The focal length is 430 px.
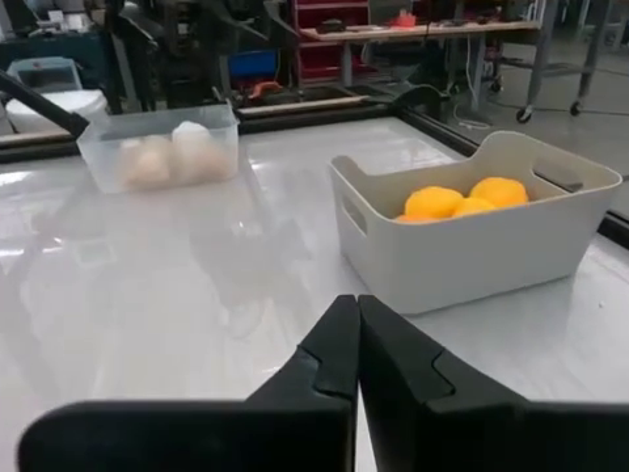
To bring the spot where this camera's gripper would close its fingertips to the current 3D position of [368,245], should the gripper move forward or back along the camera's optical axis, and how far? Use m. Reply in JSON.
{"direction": "forward", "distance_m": 0.195}

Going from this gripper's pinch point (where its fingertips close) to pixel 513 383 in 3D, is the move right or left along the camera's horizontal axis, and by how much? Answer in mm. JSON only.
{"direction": "right", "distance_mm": 108}

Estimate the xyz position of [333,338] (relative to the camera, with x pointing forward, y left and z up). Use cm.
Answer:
(7.9, -0.4, -1.9)

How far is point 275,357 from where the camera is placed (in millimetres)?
281

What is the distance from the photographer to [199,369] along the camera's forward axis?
275 mm

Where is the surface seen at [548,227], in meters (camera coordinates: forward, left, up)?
(0.293, -0.163, 0.006)

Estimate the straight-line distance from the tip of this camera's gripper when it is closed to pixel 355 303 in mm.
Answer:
9

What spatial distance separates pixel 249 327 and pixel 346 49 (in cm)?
336.5

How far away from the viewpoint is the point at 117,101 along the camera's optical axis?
93.95 inches

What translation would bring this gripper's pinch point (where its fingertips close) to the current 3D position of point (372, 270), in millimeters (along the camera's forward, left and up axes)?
(203, -31, -7)

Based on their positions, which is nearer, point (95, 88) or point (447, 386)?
point (447, 386)

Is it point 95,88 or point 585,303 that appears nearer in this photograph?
point 585,303

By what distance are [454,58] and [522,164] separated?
11.668ft

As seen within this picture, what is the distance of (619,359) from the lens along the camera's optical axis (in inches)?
10.39

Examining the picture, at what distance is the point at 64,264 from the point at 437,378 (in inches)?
16.15

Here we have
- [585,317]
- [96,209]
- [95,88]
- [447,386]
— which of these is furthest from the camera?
[95,88]

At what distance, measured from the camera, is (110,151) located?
50.2 cm

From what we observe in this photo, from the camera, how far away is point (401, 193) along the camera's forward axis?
0.403 metres

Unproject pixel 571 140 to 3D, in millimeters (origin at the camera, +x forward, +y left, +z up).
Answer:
(3055, -1877, 692)

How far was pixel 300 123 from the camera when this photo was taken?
0.739m

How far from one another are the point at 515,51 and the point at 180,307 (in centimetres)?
431.8

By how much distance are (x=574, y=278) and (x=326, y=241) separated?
211 mm

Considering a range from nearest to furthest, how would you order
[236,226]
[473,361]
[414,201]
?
1. [473,361]
2. [414,201]
3. [236,226]

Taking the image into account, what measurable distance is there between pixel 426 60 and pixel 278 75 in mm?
1280

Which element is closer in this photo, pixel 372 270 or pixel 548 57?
pixel 372 270

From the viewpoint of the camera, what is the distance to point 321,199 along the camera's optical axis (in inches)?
19.10

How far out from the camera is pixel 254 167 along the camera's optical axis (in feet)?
1.916
